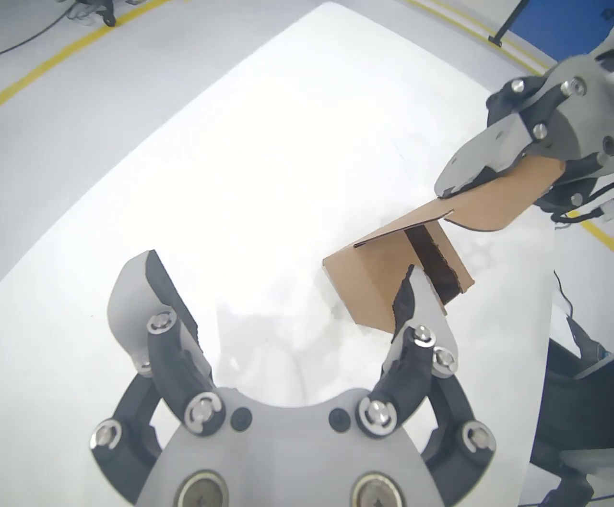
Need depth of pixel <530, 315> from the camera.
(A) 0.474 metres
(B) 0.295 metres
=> (B) 0.295 metres
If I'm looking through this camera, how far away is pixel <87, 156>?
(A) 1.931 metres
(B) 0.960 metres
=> (B) 0.960 metres
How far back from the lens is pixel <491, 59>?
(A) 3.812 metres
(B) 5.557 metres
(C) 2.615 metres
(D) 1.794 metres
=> (D) 1.794 metres
